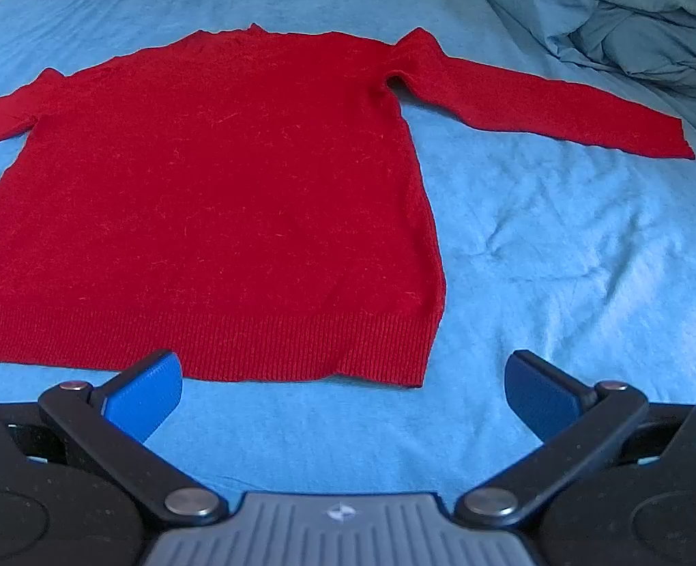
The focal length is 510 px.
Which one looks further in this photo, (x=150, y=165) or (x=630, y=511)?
(x=150, y=165)

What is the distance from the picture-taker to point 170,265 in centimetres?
36.8

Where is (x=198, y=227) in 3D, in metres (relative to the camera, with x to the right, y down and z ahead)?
(-0.120, -0.044, 0.395)

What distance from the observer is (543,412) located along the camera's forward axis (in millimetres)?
104

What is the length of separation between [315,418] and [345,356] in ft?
0.152

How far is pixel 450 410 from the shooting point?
0.990ft

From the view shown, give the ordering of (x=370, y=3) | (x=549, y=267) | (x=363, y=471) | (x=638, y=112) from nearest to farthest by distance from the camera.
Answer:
(x=363, y=471)
(x=549, y=267)
(x=638, y=112)
(x=370, y=3)

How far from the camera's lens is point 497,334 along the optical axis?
0.342 metres

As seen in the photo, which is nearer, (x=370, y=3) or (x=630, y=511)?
(x=630, y=511)

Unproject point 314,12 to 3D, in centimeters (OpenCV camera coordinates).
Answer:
(-5.4, -44.1, 75.0)

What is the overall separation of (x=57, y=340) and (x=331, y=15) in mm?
665

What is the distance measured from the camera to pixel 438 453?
0.282 m

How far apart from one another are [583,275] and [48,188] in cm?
48.7

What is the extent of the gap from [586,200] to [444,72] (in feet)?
0.775

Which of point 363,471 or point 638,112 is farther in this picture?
point 638,112

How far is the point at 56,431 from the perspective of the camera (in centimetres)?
7.6

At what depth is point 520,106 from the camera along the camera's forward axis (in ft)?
1.742

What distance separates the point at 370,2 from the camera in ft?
2.594

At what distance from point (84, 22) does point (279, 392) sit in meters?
0.824

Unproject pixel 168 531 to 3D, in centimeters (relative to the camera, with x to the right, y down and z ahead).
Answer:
(-2.2, 3.1, 5.4)

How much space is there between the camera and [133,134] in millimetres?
484

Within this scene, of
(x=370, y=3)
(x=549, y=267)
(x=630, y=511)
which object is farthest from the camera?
(x=370, y=3)

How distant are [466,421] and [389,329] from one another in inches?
3.16
